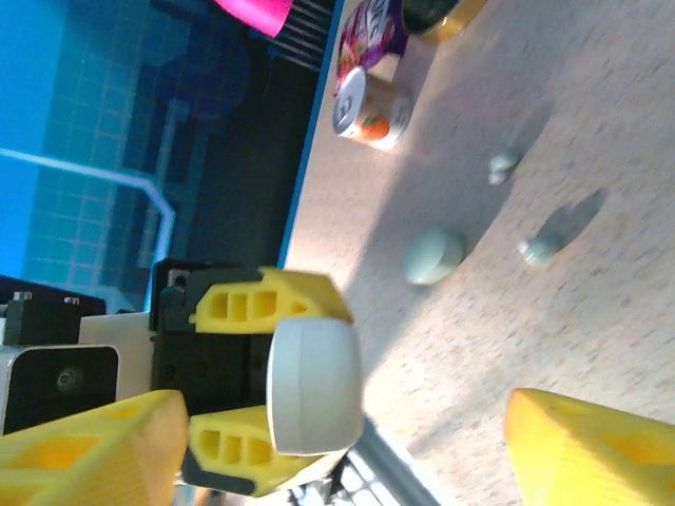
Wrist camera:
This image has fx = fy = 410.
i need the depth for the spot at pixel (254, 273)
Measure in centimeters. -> About 16.0 cm from the camera.
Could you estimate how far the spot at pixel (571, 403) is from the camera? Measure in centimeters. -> Its depth is about 8.2 cm.
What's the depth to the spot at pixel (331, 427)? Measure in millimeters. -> Roughly 122 mm from the viewpoint.
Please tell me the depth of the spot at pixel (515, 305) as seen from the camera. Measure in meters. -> I'd estimate 0.288 m.
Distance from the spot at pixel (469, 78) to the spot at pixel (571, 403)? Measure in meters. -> Estimated: 0.361 m.
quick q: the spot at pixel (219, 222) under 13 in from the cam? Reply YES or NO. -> NO
